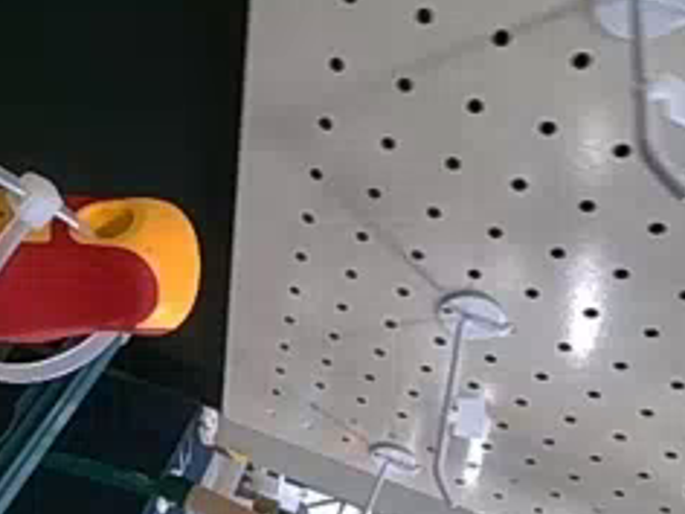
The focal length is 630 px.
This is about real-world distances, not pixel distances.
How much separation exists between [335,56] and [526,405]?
0.761 ft

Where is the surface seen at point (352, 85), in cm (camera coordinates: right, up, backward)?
(0.4, 7.1, -26.3)

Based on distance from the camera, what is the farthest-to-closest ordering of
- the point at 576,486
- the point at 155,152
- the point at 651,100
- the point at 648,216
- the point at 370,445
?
the point at 370,445 > the point at 576,486 > the point at 155,152 > the point at 648,216 > the point at 651,100

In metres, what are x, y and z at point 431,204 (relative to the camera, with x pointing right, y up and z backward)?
(0.040, 0.024, -0.293)

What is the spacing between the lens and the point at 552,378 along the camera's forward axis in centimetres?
35.1

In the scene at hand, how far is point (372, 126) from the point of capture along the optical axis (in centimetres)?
27.4

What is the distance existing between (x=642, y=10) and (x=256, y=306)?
0.828 ft

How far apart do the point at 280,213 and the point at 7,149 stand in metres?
0.19

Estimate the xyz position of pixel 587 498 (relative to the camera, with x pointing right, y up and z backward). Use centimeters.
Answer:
(16.0, -15.9, -42.2)

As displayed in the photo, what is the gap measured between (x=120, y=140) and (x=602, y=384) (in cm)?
29.3

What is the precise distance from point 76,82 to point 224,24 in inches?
3.99

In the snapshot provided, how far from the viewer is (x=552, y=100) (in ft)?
0.80

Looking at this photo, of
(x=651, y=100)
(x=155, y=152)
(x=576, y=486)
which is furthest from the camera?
(x=576, y=486)

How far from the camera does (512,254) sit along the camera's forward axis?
11.78 inches

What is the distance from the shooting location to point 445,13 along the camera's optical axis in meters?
0.23

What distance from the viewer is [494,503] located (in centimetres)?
46.3

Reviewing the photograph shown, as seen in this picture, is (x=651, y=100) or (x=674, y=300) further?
(x=674, y=300)

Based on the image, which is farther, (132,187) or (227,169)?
(132,187)

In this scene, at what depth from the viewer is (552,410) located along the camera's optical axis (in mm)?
369

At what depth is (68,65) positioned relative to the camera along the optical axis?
32.0cm

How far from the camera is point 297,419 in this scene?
0.46 m

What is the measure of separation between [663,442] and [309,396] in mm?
215

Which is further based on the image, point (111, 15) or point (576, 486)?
point (576, 486)
